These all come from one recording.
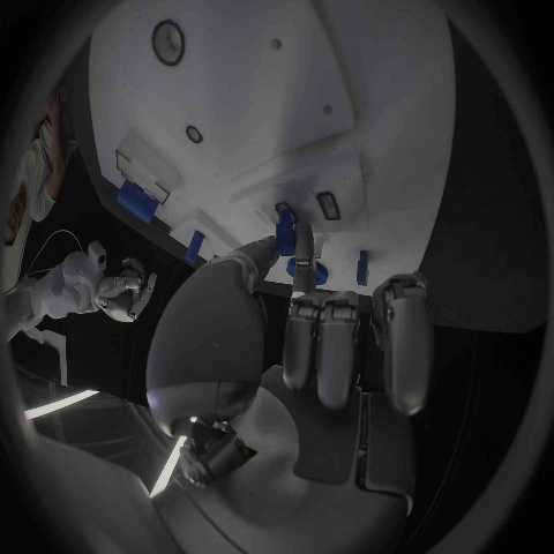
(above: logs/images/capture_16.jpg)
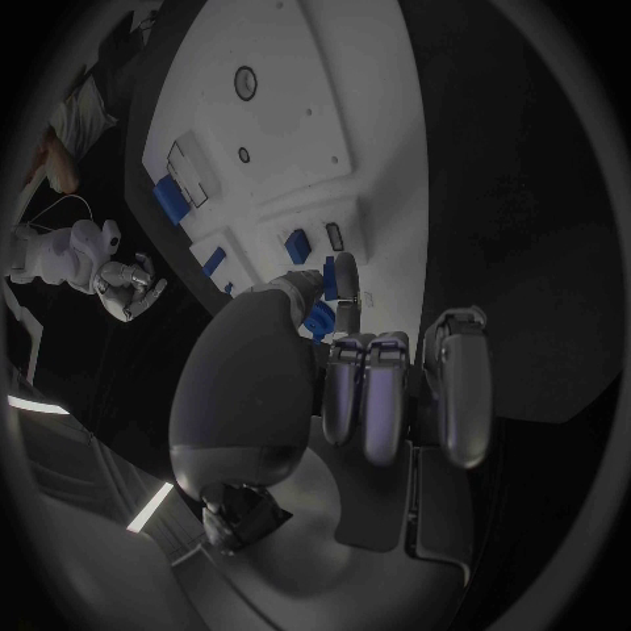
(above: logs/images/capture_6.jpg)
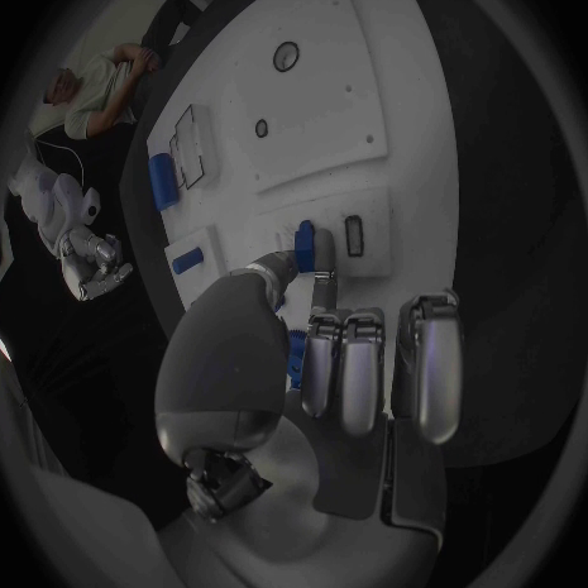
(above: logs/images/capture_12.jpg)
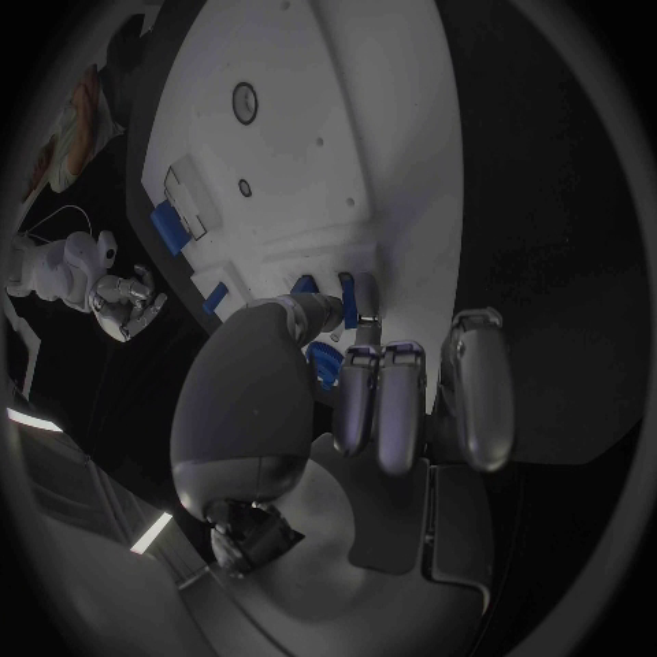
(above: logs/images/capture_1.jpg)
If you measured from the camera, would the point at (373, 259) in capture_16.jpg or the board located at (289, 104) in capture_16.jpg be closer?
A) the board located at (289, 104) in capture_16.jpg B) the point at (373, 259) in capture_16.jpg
A)
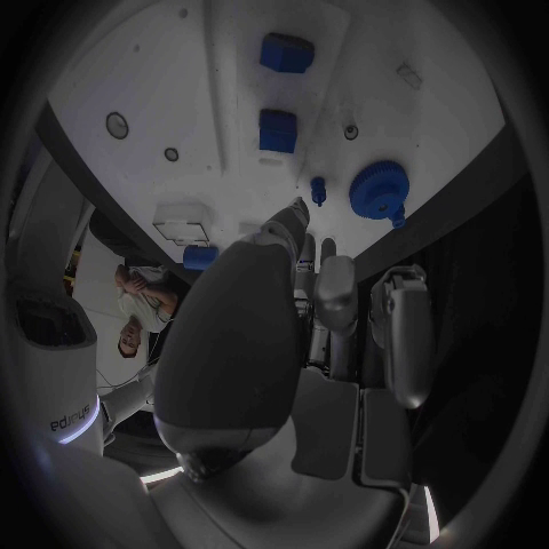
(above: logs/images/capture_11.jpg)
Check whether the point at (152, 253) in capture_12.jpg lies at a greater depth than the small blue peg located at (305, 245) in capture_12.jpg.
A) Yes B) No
A)
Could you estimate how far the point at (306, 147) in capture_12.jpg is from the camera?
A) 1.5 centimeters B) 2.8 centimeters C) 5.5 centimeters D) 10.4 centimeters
D)
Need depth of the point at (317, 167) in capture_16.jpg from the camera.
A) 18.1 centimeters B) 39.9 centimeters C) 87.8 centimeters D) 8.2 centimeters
D)
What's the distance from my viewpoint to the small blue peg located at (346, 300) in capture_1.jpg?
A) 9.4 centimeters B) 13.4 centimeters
B)
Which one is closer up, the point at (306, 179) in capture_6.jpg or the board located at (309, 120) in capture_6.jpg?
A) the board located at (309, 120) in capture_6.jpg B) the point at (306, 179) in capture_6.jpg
A)
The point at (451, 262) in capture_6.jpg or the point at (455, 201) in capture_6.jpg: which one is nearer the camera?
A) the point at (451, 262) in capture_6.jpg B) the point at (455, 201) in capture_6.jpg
B)
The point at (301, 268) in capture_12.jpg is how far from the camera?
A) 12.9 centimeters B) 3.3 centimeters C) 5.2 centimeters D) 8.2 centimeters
A)
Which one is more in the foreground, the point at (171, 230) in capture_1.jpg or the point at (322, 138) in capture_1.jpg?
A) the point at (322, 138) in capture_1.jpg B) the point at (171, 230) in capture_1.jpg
A)
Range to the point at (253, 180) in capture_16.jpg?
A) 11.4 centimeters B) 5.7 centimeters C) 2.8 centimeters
A)
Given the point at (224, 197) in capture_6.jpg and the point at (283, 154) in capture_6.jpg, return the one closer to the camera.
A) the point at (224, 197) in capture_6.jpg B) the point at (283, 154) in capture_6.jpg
B)
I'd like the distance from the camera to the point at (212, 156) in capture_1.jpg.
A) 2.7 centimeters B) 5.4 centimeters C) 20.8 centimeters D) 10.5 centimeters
D)
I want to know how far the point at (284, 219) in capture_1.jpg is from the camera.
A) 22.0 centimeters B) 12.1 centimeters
B)
